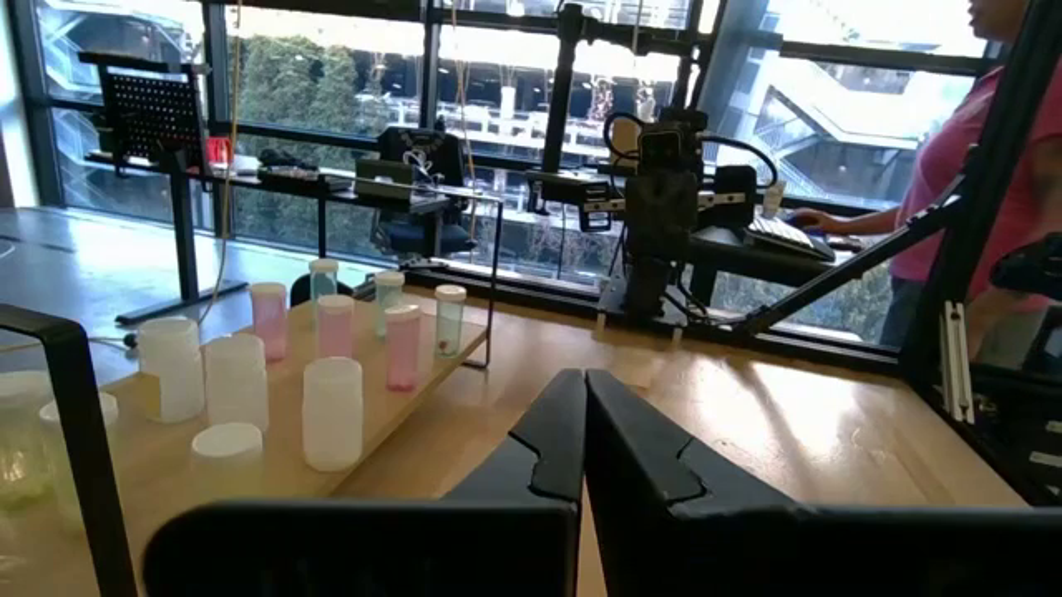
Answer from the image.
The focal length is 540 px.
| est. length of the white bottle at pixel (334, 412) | 0.067 meters |
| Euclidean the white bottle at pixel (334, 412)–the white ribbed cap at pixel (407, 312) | 0.107 meters |
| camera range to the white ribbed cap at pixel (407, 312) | 0.401 meters |
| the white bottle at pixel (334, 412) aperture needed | 0.034 meters |
